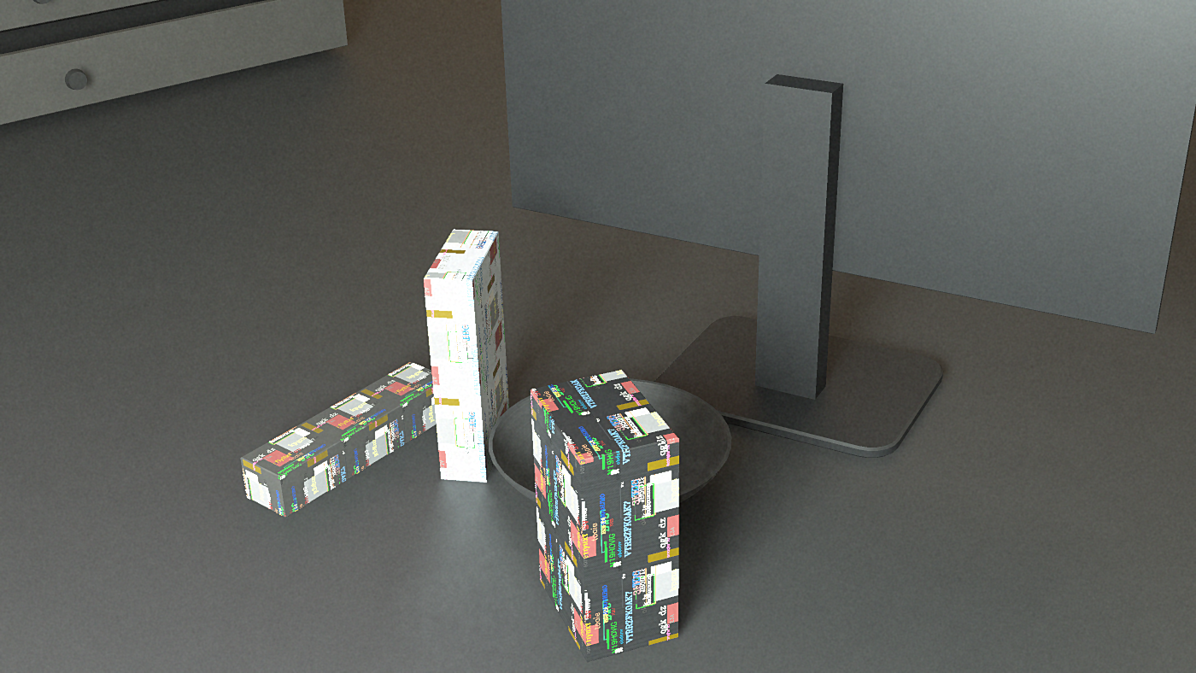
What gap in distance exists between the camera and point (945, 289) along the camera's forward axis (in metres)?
1.17

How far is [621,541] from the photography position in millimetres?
931

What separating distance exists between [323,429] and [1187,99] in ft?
2.25

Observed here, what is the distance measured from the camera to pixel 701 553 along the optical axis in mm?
1069

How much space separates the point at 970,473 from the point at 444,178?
794 mm

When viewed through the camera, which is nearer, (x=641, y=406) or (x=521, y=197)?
(x=641, y=406)

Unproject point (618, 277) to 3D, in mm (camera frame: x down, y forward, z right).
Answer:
(-60, 1477, 20)

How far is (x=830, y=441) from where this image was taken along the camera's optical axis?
1183 mm

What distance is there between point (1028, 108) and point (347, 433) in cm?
57.3

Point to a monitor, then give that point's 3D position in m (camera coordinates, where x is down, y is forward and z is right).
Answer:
(863, 169), at (-0.132, 1.154, 0.209)

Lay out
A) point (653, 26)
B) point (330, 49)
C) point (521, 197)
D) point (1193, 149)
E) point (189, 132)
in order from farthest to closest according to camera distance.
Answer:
point (330, 49), point (189, 132), point (1193, 149), point (521, 197), point (653, 26)

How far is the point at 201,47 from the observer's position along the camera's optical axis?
2.02m

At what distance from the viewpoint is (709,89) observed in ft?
3.90

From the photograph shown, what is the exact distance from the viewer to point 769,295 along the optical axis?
1215 millimetres

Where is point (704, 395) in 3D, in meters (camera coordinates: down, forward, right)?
(0.051, 1.248, 0.091)

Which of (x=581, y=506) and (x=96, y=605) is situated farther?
(x=96, y=605)

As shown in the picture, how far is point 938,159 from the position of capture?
112.0cm

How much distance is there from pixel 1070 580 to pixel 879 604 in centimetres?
14.0
